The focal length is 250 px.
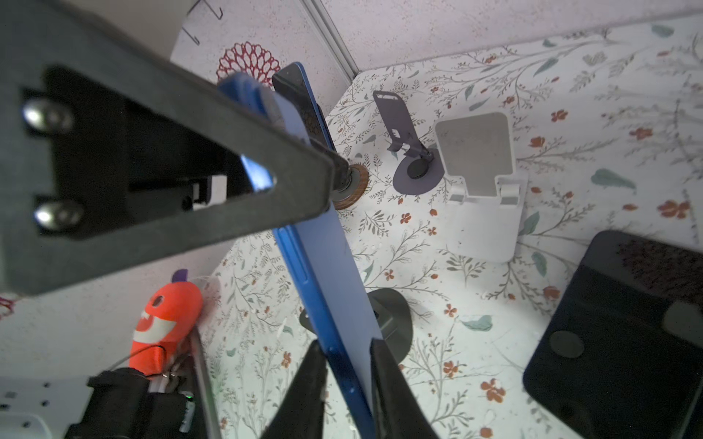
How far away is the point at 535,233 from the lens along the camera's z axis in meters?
0.24

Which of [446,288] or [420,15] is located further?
[420,15]

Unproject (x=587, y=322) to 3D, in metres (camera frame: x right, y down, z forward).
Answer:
(0.185, 0.080, 0.190)

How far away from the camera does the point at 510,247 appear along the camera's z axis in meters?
0.24

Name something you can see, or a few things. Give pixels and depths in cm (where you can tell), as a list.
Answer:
- white stand (475, 171): 24.6 cm
- blue phone (334, 273)

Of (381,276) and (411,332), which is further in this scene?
(381,276)

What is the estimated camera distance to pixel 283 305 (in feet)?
1.31

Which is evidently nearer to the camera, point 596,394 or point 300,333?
point 596,394

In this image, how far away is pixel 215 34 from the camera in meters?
0.53

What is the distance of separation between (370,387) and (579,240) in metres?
0.24

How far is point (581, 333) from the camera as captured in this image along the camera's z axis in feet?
0.62

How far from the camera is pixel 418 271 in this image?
0.30 meters

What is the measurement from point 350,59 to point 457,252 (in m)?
0.64

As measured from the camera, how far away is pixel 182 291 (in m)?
0.49

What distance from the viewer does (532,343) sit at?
0.679 feet

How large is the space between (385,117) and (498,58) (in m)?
0.23

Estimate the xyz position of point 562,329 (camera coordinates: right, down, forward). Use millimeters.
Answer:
(171, 87, 197)
